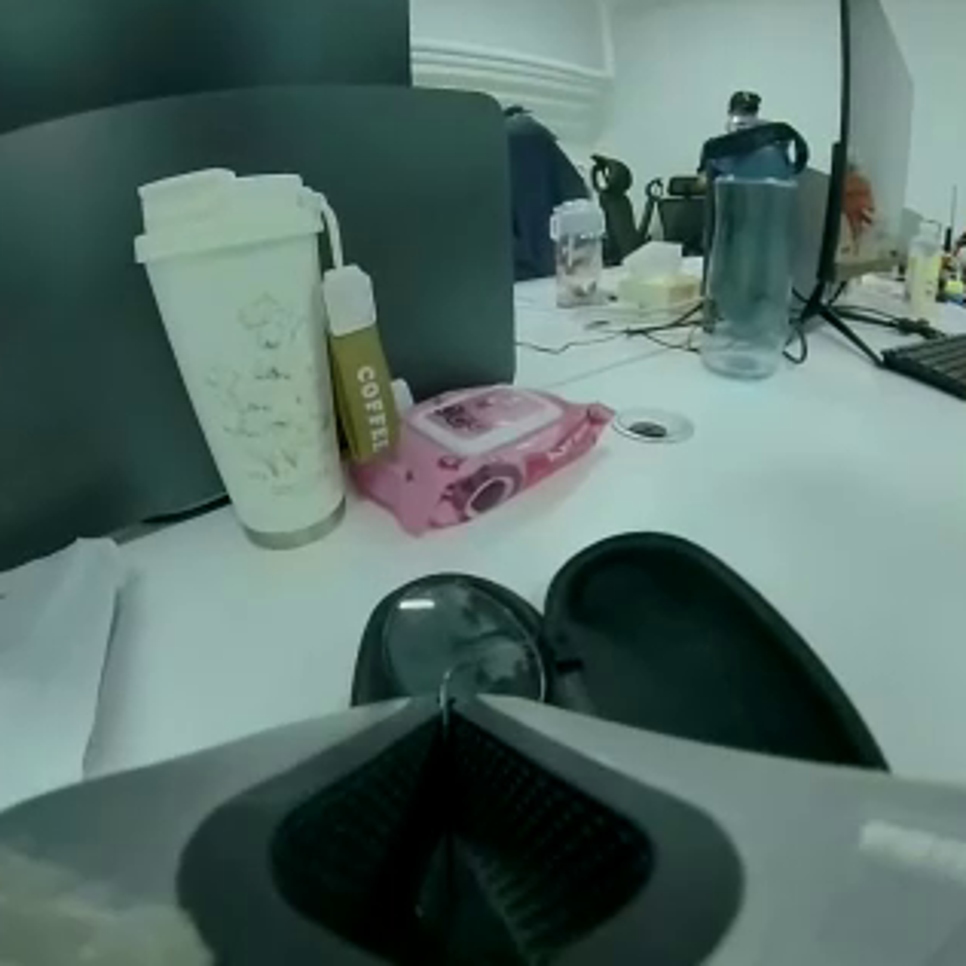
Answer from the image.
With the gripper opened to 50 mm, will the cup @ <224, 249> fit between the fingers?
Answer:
no
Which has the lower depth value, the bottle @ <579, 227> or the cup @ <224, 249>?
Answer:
cup
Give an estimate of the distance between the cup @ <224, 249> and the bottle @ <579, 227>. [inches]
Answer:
27
